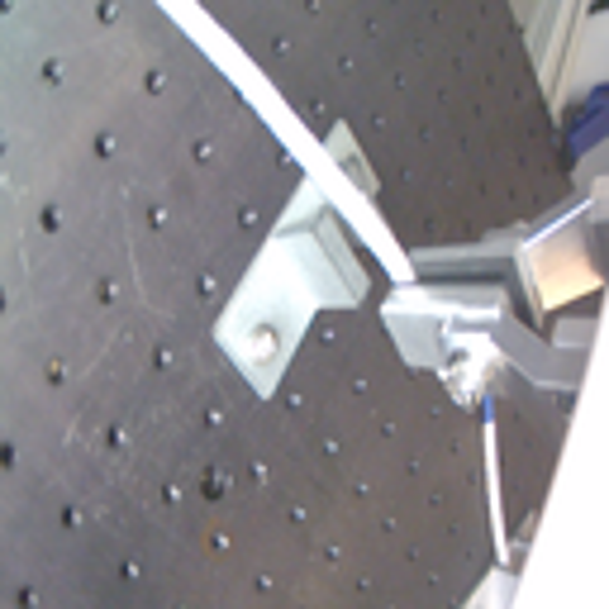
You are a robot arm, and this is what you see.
* **pixel [88, 216] depth from viewpoint (millimeters):** 146
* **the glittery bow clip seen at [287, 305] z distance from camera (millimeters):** not in this picture
